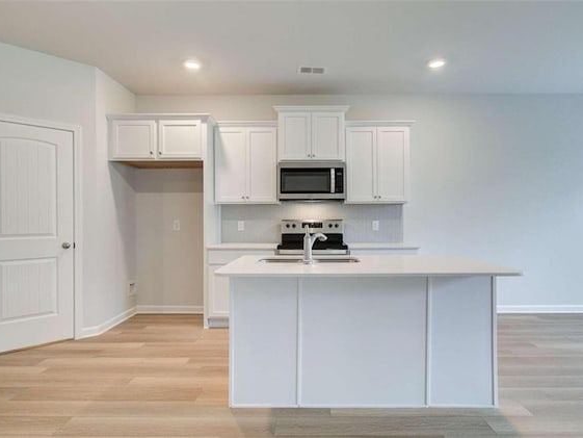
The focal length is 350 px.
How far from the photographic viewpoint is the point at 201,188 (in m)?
4.28

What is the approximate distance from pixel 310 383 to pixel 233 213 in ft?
8.28

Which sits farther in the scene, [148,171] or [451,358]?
[148,171]

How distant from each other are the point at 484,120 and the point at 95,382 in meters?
4.65

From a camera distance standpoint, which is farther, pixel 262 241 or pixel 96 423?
pixel 262 241

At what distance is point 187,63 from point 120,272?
7.60 feet

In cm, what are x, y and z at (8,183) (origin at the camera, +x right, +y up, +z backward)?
(-242, 30, -310)

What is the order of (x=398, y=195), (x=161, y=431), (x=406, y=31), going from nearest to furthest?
(x=161, y=431), (x=406, y=31), (x=398, y=195)

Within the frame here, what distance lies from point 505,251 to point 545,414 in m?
2.50

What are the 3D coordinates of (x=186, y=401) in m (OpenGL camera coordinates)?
(-0.66, -1.14, -2.22)

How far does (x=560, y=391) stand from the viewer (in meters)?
2.25

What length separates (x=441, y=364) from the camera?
2.07 meters

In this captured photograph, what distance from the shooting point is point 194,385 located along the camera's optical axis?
2.42 meters

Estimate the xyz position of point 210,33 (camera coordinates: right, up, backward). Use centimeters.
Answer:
(-64, 148, -282)

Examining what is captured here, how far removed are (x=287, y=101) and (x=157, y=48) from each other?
1584 millimetres

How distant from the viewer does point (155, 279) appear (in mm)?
4300

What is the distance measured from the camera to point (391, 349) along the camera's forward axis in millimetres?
2076

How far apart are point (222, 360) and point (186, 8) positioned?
265 cm

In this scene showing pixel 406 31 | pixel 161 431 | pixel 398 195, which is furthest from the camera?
pixel 398 195

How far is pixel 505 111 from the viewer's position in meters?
4.10

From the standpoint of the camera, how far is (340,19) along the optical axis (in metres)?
2.57

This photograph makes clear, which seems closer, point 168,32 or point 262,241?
point 168,32

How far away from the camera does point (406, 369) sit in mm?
2075
